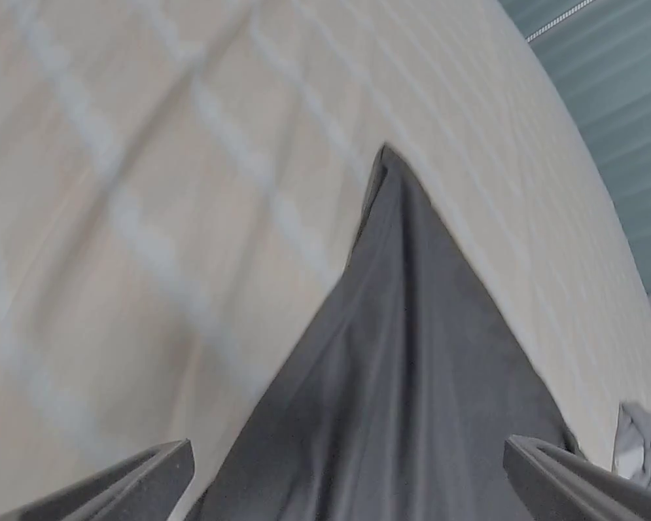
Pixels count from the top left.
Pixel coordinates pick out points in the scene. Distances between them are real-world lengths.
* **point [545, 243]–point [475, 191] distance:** 169 mm
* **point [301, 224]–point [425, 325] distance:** 111 mm
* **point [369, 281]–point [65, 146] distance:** 183 mm
